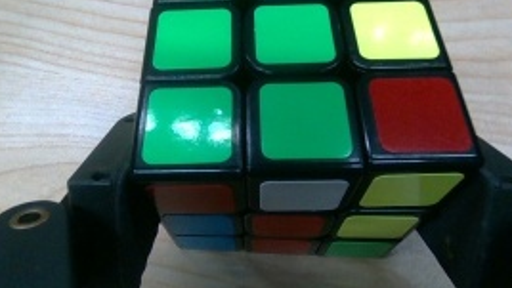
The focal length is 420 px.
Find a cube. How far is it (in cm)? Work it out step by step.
Pixel: (306, 145)
Opposite edges: (140, 99), (461, 99)
Span in pixels = 461 - 140 = 321 px
True span ≈ 5.2 cm
Depth = focal length × true span / span in pixels = 420 × 5.2 / 321 = 6.8 cm
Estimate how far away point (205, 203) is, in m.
0.072
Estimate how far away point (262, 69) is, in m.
0.069
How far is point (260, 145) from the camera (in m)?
0.063
